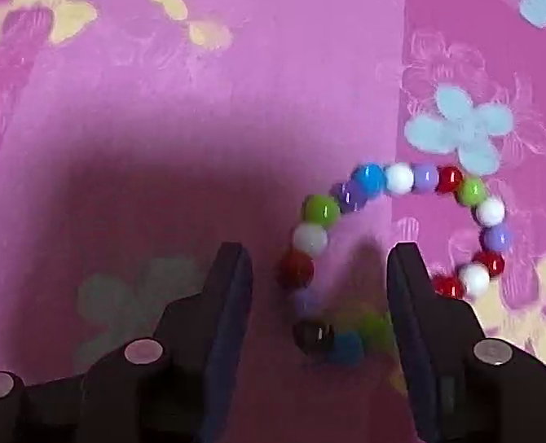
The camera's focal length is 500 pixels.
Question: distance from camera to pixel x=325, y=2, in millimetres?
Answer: I'd say 161 mm.

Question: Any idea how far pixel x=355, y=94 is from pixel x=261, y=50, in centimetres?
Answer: I get 3 cm.

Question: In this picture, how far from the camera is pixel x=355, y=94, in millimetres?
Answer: It's roughly 154 mm from the lens.

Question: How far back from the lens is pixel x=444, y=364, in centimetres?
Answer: Pixel x=444, y=364 sits about 8 cm away.

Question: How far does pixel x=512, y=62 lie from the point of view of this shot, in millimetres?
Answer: 176 mm.

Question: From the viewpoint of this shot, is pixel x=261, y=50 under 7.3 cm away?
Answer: No

